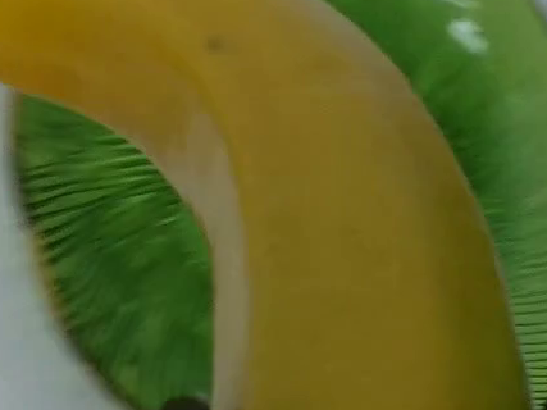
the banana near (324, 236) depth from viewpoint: 0.117 m
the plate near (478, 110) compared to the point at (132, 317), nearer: the point at (132, 317)
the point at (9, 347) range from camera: 0.410 m
